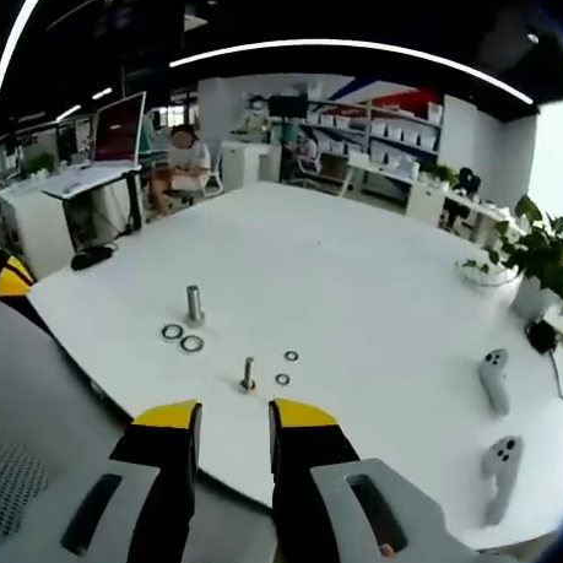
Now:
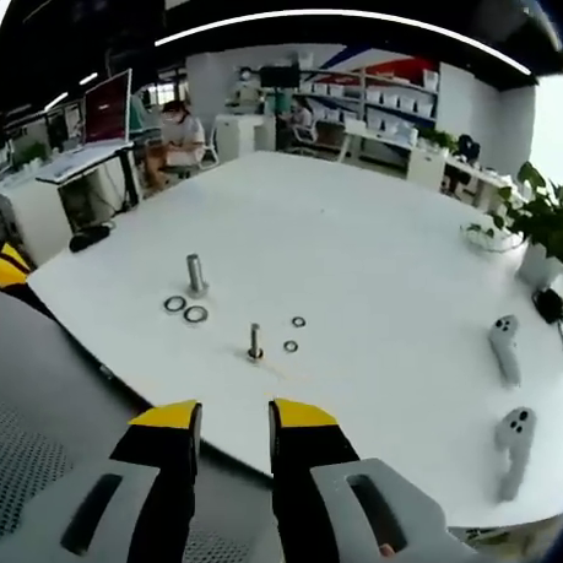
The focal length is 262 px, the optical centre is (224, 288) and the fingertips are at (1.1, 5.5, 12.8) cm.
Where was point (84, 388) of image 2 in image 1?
[77, 407]
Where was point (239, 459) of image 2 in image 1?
[232, 487]
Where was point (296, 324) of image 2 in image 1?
[288, 358]
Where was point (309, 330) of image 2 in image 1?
[302, 363]
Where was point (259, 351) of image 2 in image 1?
[251, 382]
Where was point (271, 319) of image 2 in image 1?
[266, 352]
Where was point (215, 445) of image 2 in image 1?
[208, 471]
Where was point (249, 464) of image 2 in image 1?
[241, 492]
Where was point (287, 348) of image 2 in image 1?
[278, 381]
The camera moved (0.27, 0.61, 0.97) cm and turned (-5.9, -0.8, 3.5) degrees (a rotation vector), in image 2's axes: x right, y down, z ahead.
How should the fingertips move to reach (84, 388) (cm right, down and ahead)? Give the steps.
In image 1: (77, 407)
Lens distortion: too large to triangulate
Estimated depth ≈ 28.9 cm
Right of the camera ≈ -18.4 cm
Down from the camera ≈ 13.0 cm
From the fingertips = (right, down, depth) - fingertips = (-18.4, 13.0, 28.9) - (1.1, 5.5, 12.8) = (-19.5, 7.5, 16.1) cm
Would the fingertips close on that exact spot? no
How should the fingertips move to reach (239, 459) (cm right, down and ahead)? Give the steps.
In image 1: (232, 487)
Lens distortion: too large to triangulate
Estimated depth ≈ 21.7 cm
Right of the camera ≈ 1.5 cm
Down from the camera ≈ 16.8 cm
From the fingertips = (right, down, depth) - fingertips = (1.5, 16.8, 21.7) - (1.1, 5.5, 12.8) = (0.4, 11.3, 8.9) cm
Would the fingertips close on that exact spot? no
